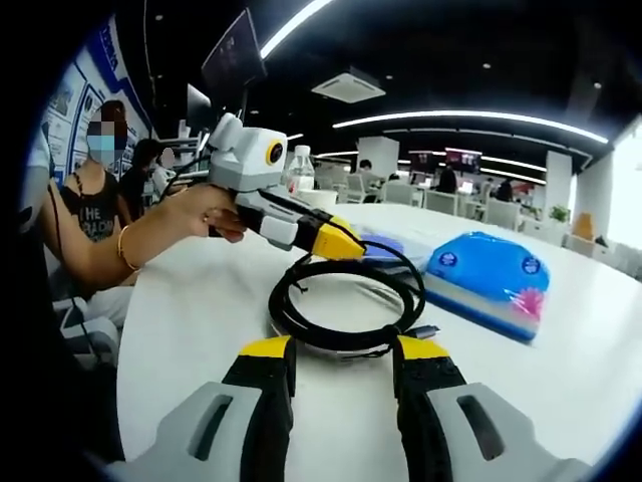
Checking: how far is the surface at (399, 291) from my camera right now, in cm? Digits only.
17.0
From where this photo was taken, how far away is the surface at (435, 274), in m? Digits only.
0.194
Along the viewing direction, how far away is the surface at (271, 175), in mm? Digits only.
215
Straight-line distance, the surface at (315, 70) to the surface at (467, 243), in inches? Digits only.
140.0
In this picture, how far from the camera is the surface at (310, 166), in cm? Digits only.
42.5
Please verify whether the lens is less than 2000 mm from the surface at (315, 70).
No.
